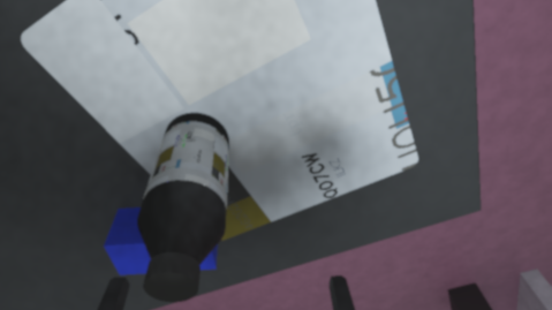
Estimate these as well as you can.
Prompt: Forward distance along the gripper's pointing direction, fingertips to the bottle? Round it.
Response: 0.06 metres

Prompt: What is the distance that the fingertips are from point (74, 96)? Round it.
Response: 0.21 metres

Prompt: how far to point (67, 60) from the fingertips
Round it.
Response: 0.21 metres

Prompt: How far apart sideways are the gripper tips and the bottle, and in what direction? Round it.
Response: left 0.03 metres

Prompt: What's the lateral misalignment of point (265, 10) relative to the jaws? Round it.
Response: right 0.02 metres

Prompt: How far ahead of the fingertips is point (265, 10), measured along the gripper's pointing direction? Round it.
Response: 0.18 metres

